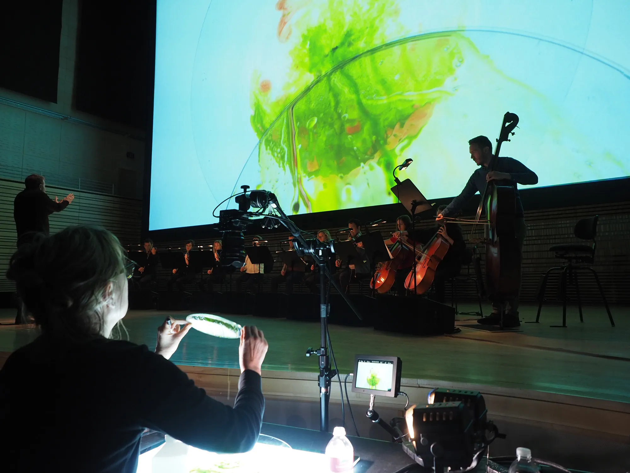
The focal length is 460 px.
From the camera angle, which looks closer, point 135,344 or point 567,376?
point 135,344

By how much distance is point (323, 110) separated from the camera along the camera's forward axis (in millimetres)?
6078

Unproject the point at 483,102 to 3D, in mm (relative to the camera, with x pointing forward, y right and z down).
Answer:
(4938, 1825, -1447)

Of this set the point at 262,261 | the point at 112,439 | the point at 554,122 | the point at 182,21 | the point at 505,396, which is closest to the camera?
the point at 112,439

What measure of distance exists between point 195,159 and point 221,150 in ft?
2.36

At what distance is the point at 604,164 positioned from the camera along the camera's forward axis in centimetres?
446

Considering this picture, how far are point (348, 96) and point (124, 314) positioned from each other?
5.29m

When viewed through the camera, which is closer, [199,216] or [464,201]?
[464,201]

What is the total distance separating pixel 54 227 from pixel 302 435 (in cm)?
928

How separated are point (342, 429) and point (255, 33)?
622 centimetres

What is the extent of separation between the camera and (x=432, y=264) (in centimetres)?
425

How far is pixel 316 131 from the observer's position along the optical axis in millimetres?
6141

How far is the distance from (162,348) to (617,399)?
5.11 ft

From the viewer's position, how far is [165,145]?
26.4 ft

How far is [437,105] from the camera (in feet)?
17.1

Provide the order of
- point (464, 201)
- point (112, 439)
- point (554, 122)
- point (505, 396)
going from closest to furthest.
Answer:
point (112, 439) → point (505, 396) → point (464, 201) → point (554, 122)

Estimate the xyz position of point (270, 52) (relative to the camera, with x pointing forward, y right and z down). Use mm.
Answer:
(6395, -619, -2575)

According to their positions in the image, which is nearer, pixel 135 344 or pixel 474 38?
pixel 135 344

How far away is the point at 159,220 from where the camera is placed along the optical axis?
8.47m

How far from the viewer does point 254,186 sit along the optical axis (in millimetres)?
6520

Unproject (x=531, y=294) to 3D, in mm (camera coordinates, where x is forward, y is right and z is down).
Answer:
(6316, 2991, 807)

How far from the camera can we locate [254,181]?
21.4 feet

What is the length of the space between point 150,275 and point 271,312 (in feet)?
9.75
